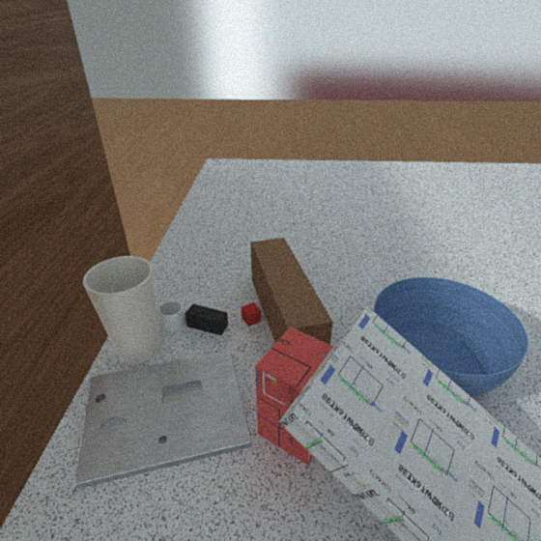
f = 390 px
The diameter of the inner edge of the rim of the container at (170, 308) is 2.8 centimetres.
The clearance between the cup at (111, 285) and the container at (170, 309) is 1.3 centimetres.
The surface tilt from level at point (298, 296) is 0 degrees.
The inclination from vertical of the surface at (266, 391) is 0 degrees.
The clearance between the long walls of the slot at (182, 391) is 2.2 centimetres.
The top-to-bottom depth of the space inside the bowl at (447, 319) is 6.3 centimetres.
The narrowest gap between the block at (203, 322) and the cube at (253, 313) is 2.2 centimetres.
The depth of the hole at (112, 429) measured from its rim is 0.3 centimetres.
